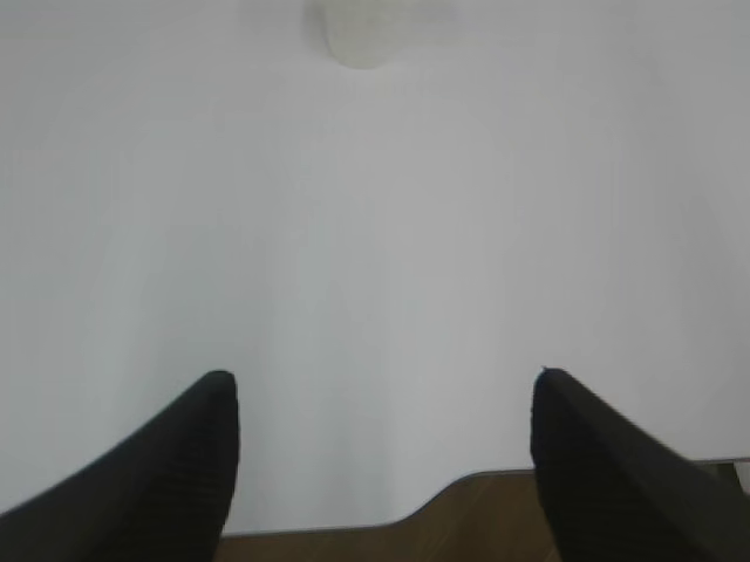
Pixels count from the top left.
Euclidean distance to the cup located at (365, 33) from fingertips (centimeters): 35.9
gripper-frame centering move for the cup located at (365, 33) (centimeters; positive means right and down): (-1.2, -7.7)
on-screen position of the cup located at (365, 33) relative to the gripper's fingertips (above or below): above
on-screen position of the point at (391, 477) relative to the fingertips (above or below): below
